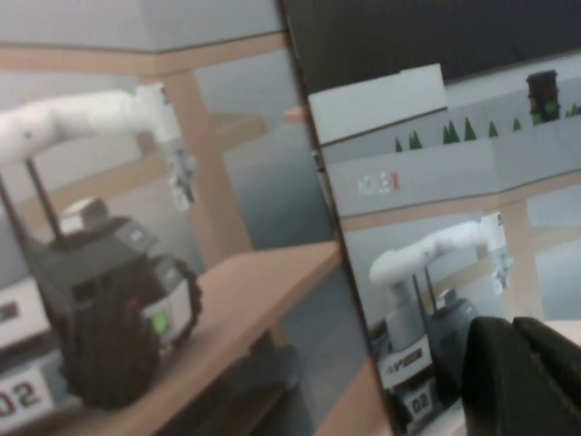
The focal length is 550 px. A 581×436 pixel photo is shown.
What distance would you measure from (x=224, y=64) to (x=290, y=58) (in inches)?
0.50

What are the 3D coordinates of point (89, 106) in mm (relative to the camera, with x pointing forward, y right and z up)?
(70, -25, 15)

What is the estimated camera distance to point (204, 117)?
8.1 centimetres

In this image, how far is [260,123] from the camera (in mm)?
88

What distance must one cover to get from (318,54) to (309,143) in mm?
15

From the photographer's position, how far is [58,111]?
0.220ft

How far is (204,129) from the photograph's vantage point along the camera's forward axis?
0.081 metres

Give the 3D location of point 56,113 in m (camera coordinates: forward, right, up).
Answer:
(0.067, -0.028, 0.013)

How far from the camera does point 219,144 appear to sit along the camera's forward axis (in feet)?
0.268

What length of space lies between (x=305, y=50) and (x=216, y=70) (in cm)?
1.7

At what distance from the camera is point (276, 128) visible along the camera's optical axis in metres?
0.089

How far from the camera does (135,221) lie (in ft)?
0.237

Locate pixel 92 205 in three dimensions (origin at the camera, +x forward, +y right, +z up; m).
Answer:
(0.069, -0.024, 0.002)

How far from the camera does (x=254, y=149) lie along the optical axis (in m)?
0.085

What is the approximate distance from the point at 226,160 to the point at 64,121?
0.023 meters

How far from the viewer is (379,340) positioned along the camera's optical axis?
0.096m
